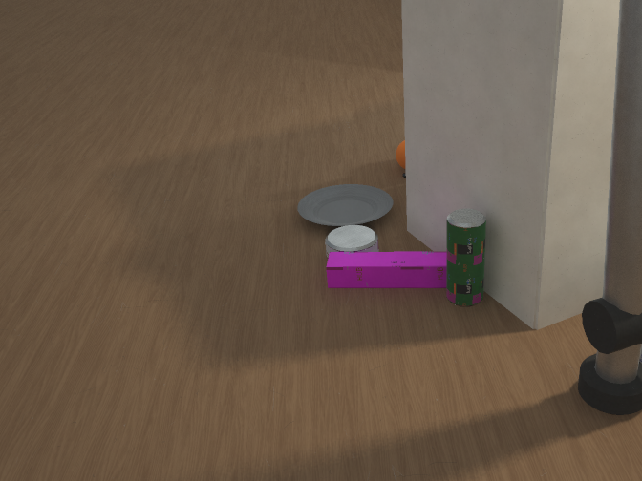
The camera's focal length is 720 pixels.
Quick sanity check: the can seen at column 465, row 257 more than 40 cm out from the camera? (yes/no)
yes
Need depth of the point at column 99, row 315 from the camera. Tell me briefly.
107.9 cm from the camera.
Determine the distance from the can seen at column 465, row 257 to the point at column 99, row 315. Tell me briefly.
Somewhere around 53.8 cm.
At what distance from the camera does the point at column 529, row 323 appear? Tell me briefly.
Close to 96.3 cm.
